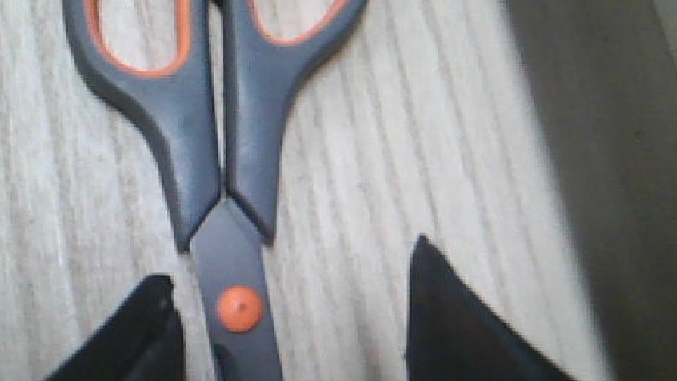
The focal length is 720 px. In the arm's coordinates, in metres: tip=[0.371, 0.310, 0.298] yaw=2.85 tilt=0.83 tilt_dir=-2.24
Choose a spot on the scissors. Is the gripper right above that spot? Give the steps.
Scissors: pixel (223, 208)
Going straight down, the gripper lands at: (218, 354)
Offset right in the picture ≈ 0.000 m
Offset up in the picture ≈ 0.032 m
Picture right, in the arm's axes = (cos(yaw), sin(yaw)) = (cos(2.85), sin(2.85)) = (-0.958, 0.287)
Picture up, in the arm's axes = (-sin(yaw), cos(yaw)) = (-0.287, -0.958)
Move = offset right × picture right + offset up × picture up = 0.000 × (-0.958, 0.287) + 0.032 × (-0.287, -0.958) = (-0.009, -0.031) m
Goal = tip + move = (0.371, 0.310) + (-0.009, -0.031) = (0.362, 0.279) m
Distance to move = √((-0.009)² + (-0.031)²) = 0.032 m
Lined up (within 0.02 m)? 0.032 ≥ 0.02, so no
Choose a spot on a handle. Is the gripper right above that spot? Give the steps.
Handle: pixel (167, 101)
Going straight down, the gripper lands at: (218, 354)
Offset right in the picture ≈ -0.016 m
Offset up in the picture ≈ 0.057 m
Picture right, in the arm's axes = (cos(yaw), sin(yaw)) = (cos(2.85), sin(2.85)) = (-0.958, 0.287)
Picture up, in the arm's axes = (-sin(yaw), cos(yaw)) = (-0.287, -0.958)
Move = offset right × picture right + offset up × picture up = -0.016 × (-0.958, 0.287) + 0.057 × (-0.287, -0.958) = (-0.001, -0.059) m
Goal = tip + move = (0.371, 0.310) + (-0.001, -0.059) = (0.370, 0.251) m
Distance to move = √((-0.001)² + (-0.059)²) = 0.059 m
Lined up (within 0.02 m)? 0.059 ≥ 0.02, so no
